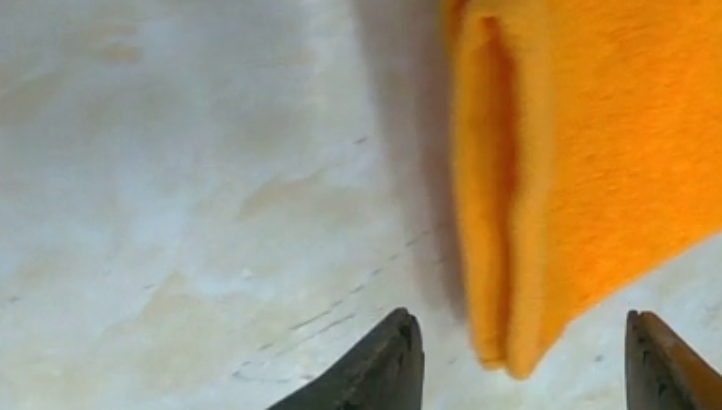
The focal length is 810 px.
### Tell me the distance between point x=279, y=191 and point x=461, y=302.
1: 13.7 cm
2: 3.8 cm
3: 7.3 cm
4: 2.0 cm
3

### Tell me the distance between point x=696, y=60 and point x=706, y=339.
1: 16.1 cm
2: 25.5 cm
1

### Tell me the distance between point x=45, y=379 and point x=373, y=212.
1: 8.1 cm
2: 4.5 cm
1

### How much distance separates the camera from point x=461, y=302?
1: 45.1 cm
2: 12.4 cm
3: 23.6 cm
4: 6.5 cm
3

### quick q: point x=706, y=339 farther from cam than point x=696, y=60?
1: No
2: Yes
2

